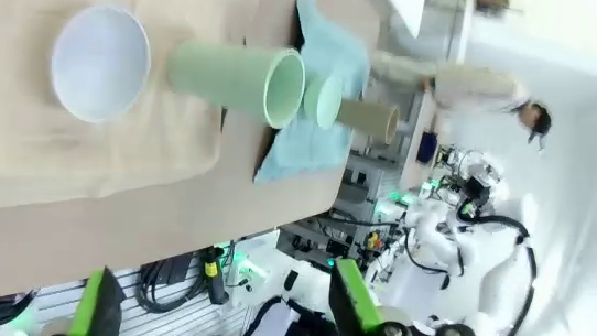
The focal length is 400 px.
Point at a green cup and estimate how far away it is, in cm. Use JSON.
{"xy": [257, 80], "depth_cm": 41.0}
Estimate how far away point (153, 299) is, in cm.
83.0
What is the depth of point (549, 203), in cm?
374.0
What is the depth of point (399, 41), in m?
4.034
